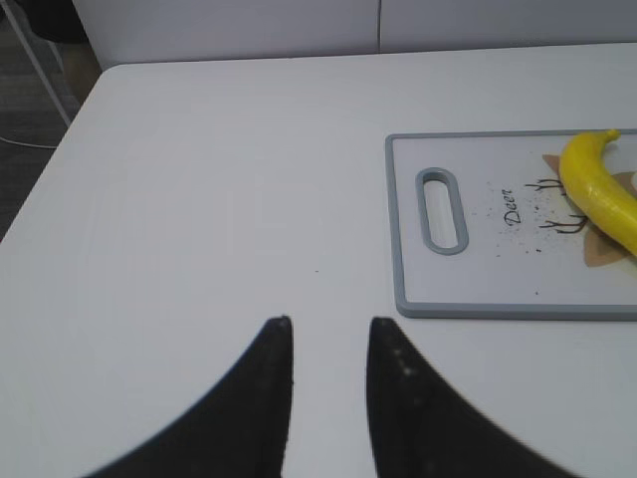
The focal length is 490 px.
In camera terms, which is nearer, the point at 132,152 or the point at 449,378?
the point at 449,378

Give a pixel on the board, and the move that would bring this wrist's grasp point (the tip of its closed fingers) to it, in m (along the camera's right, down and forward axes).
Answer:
(478,304), offset (0.123, 0.031, 0.270)

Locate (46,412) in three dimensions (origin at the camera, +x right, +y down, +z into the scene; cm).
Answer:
(-19.9, 13.6, 35.6)

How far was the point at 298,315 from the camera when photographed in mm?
399

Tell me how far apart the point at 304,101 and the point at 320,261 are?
24.9 centimetres

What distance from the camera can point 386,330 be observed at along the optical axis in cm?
11.0

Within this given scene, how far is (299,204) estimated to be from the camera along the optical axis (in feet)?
1.582

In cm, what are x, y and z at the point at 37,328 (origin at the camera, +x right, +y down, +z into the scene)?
(-23.3, 8.5, 40.5)

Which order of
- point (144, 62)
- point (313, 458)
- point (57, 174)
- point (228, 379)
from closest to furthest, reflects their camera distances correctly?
1. point (228, 379)
2. point (313, 458)
3. point (57, 174)
4. point (144, 62)

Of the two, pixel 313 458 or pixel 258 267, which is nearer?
pixel 313 458

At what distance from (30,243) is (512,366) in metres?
0.438

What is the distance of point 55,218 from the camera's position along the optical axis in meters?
0.488

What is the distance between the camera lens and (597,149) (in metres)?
0.462

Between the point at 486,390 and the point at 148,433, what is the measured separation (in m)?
0.239

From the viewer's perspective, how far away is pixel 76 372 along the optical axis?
0.376 m

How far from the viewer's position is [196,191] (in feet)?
1.648

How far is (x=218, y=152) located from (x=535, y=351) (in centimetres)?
36.8

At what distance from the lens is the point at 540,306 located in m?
0.386
